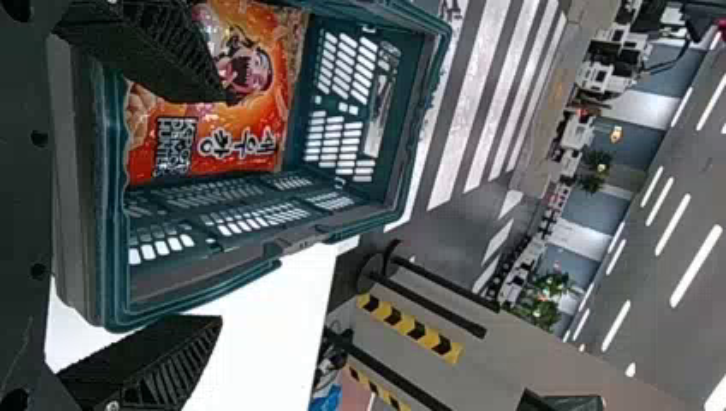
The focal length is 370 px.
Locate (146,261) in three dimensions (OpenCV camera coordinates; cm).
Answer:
(-13.3, 3.5, 22.6)

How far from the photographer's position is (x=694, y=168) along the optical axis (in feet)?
23.190

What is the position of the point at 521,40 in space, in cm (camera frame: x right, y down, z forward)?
(159.0, -164.7, 370.9)

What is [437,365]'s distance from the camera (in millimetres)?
2439

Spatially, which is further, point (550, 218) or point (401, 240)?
point (550, 218)

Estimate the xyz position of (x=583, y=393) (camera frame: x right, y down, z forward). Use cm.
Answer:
(136.1, 117.4, 227.7)

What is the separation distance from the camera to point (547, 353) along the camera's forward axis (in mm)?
2549

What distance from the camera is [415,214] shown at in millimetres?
3075

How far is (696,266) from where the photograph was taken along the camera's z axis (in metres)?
4.916

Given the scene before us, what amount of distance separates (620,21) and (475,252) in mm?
5395

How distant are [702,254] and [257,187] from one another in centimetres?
648.4

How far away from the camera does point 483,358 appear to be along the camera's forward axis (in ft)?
7.793

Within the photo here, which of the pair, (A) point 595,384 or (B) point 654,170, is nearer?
(A) point 595,384

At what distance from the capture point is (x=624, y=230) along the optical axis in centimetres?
1154.0

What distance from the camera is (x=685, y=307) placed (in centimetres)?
471.7

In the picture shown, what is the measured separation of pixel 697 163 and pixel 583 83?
8.471ft

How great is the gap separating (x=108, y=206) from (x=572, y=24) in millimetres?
6726

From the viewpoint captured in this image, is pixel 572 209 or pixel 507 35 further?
pixel 572 209

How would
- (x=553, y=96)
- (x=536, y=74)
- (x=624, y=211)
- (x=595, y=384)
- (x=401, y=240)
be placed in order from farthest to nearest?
(x=624, y=211) → (x=553, y=96) → (x=536, y=74) → (x=401, y=240) → (x=595, y=384)

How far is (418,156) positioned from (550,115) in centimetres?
480.5

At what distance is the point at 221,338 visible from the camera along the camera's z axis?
49.0 cm

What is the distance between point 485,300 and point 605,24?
4890mm

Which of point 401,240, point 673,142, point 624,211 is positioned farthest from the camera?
point 624,211
